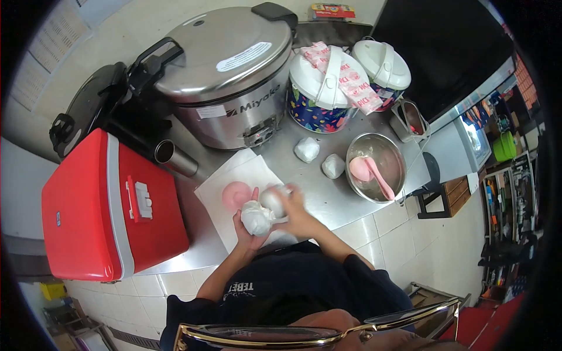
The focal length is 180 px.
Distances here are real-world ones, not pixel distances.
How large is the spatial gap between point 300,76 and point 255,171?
32.8cm

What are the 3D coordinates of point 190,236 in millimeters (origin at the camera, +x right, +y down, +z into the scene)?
(-294, 210, 560)

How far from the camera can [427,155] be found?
931 millimetres

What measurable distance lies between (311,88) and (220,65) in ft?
0.829

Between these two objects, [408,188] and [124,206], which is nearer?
[124,206]

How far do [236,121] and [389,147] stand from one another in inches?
20.68

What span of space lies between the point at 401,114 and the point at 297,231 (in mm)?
601

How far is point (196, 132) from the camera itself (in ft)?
1.720

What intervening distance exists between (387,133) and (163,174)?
0.861 m

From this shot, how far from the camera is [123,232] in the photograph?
9.69 inches

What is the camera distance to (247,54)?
0.944 ft

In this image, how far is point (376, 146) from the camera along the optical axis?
1.876 feet

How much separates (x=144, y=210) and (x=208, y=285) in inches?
9.08

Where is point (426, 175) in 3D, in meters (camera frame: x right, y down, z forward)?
(0.684, -0.006, 0.596)

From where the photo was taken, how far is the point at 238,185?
54.3 cm

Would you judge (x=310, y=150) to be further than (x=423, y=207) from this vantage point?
No

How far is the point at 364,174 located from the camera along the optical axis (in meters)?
0.545

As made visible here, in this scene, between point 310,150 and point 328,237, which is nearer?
point 328,237

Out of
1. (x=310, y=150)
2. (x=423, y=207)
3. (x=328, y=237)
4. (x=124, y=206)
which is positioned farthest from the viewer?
(x=423, y=207)

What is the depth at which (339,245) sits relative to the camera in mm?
363

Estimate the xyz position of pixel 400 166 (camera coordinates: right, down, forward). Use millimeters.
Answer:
(435, -37, 515)

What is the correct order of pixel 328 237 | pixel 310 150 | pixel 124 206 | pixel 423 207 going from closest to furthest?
1. pixel 124 206
2. pixel 328 237
3. pixel 310 150
4. pixel 423 207

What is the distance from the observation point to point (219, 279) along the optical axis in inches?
14.36
